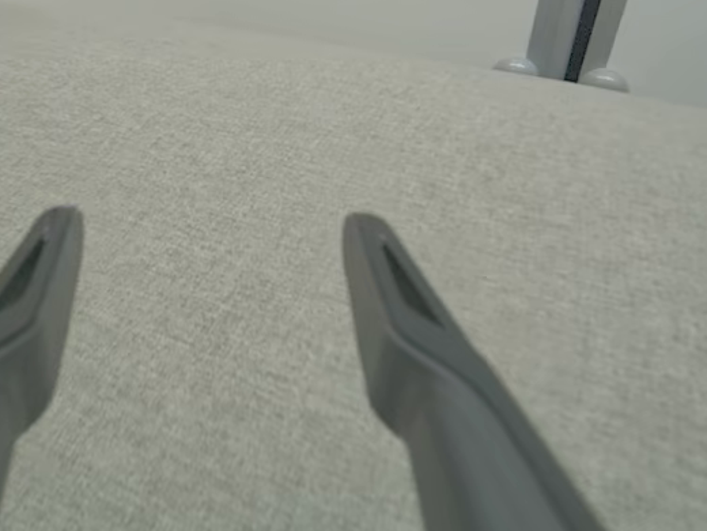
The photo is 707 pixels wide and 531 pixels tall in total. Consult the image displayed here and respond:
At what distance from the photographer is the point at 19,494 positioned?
0.141 metres

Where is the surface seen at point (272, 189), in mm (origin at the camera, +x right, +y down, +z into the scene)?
(-28, -26, 229)

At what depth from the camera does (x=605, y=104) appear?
0.311 metres

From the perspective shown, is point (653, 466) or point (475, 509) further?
point (653, 466)

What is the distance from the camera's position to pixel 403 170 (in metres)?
0.245

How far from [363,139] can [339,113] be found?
0.024 metres

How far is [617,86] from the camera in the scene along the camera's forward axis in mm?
588

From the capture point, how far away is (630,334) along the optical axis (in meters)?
0.193

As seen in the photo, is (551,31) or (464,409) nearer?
(464,409)

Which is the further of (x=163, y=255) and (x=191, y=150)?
(x=191, y=150)

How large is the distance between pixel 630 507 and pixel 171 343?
11.0 centimetres

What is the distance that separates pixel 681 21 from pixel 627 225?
40.4 cm

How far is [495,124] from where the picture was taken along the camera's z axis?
28.2 cm

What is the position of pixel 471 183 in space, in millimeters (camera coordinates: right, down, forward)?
(40, -29, 241)

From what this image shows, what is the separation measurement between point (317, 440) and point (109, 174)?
128 mm

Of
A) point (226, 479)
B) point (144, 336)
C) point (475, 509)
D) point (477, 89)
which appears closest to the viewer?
point (475, 509)

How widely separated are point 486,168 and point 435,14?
0.394m

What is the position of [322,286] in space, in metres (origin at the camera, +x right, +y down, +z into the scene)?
(-0.009, 0.006, 0.196)

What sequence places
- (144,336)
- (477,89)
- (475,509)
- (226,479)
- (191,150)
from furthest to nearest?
(477,89) > (191,150) > (144,336) > (226,479) > (475,509)

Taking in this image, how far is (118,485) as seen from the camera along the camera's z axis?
5.74 inches

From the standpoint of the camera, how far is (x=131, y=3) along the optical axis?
68.7 centimetres

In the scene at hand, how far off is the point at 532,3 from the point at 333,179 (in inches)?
16.22

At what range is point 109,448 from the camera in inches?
5.96
